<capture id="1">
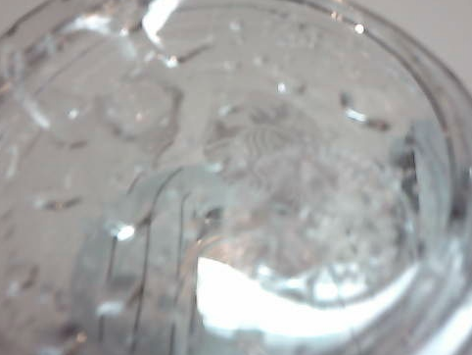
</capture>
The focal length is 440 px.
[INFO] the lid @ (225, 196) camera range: 0.19 meters
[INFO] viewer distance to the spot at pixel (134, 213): 0.19 meters
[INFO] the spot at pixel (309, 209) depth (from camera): 0.19 meters
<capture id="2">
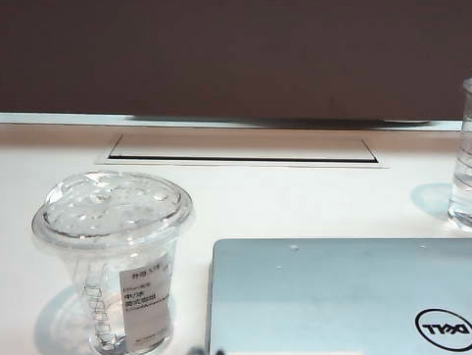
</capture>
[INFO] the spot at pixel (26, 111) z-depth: 0.73 meters
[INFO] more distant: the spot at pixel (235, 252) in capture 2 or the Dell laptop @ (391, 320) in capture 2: The spot at pixel (235, 252) in capture 2
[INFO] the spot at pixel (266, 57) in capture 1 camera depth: 0.24 meters
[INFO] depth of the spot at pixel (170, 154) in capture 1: 0.21 meters
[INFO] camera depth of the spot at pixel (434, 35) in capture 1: 0.24 meters
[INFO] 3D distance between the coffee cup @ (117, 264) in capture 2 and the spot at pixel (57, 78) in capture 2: 0.53 meters
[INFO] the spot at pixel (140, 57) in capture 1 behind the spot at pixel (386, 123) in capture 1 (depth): 0.04 meters
